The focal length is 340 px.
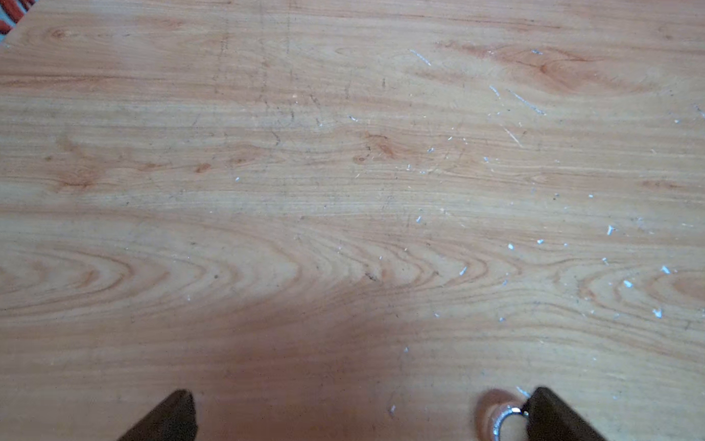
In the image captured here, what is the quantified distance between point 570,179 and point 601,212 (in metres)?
0.026

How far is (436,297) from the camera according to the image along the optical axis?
0.179 meters

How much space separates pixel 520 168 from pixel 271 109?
0.569 ft

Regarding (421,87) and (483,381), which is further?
(421,87)

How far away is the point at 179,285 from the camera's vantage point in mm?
177

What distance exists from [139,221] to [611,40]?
398mm

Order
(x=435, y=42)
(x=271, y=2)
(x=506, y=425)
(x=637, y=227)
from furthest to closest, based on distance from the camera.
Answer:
1. (x=271, y=2)
2. (x=435, y=42)
3. (x=637, y=227)
4. (x=506, y=425)

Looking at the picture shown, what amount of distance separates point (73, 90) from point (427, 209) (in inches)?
10.10

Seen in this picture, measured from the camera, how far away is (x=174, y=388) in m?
0.154

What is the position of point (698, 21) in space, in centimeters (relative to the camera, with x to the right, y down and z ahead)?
(33.7, -18.1, 32.2)

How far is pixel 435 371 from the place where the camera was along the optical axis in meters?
0.161

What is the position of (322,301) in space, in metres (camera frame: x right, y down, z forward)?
(-0.015, 0.038, 0.176)

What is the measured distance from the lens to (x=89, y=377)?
15.5 centimetres

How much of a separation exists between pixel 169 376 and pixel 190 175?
107mm

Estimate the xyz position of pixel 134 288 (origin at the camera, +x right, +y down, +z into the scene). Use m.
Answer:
(-0.109, 0.031, 0.175)

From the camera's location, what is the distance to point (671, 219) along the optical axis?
208 millimetres

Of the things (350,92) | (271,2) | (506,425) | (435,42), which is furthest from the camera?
(271,2)

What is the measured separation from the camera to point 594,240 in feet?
0.652

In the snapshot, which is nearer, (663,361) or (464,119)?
(663,361)

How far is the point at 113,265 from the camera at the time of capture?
0.181 metres

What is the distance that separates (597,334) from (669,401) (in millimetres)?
37

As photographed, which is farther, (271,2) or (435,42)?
(271,2)

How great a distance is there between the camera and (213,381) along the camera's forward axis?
6.15 inches
